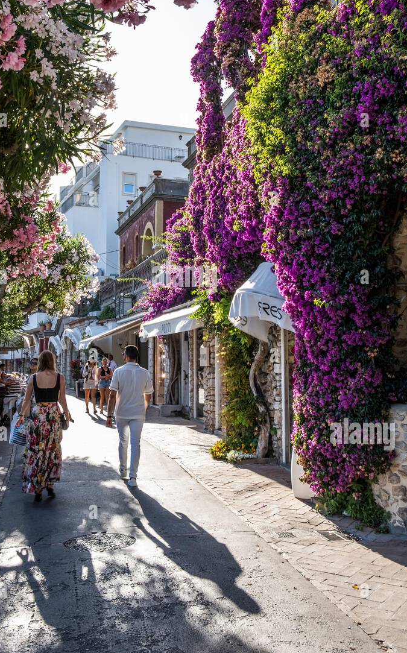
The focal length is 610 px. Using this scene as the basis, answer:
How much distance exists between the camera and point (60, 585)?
506 cm

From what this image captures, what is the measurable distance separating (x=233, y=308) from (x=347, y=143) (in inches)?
140

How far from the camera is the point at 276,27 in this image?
28.8 feet

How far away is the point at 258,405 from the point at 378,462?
441cm

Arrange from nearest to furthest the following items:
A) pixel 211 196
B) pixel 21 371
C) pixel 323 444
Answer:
pixel 323 444
pixel 211 196
pixel 21 371

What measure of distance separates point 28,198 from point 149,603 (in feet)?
20.9

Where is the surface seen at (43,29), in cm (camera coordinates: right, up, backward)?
(-109, 202, -409)

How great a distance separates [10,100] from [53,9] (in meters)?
1.08

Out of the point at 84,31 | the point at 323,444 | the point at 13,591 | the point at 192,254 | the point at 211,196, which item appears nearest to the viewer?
the point at 13,591

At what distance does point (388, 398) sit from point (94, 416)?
13.8 m

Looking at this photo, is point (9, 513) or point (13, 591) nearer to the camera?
point (13, 591)

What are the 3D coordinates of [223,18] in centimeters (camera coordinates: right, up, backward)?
(40, 618, -1217)

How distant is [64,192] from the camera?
176ft

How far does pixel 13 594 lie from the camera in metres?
4.89

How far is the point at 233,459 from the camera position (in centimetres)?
1092

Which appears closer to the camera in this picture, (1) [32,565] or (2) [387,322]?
(1) [32,565]

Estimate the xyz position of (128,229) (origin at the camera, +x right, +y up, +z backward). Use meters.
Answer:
(-3.96, 5.11, -32.05)

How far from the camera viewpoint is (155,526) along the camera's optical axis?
22.3 feet

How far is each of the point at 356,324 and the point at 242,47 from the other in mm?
7494

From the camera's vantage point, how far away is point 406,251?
7.25 meters

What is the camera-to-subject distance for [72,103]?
17.1ft

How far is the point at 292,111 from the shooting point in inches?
301

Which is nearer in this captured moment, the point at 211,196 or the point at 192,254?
the point at 211,196
